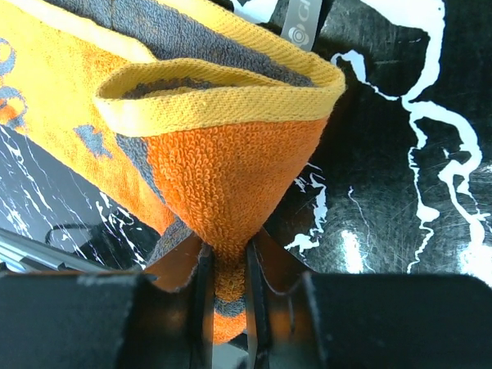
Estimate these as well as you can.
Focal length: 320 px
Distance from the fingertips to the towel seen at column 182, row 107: 78mm.
